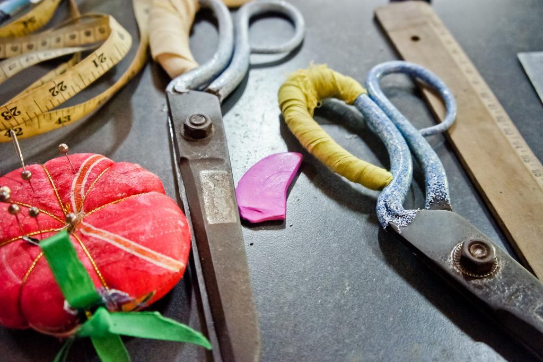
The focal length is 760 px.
Operator: How far does the scissor handle wrapped in fabric at (381,125) sit from the pink tailor chalk at (267,187)? In cm, please.
Robot: 7.6 cm
Operator: How much is the distance from the sewing pin at (19,155) to the blue painted handle at (413,139)? In cm, please.
Robot: 21.2 cm
Operator: Confirm or deny: the pink tailor chalk is wider than 5 cm. (Y/N)
Robot: N
Operator: Estimate the camera's range to the pink tailor chalk. In cm, please.
Robot: 41.1 cm
